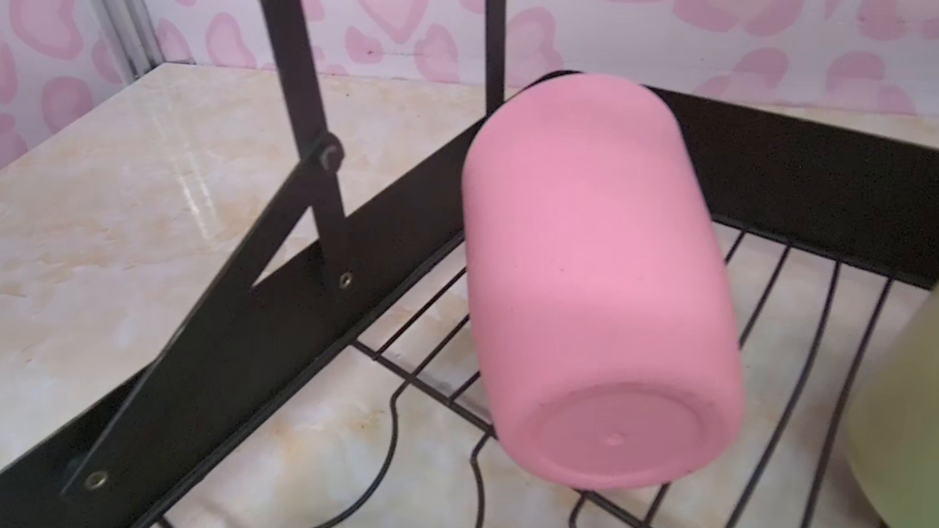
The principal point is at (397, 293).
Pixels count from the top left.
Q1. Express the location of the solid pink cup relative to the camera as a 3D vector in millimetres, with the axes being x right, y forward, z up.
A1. 46, 125, 0

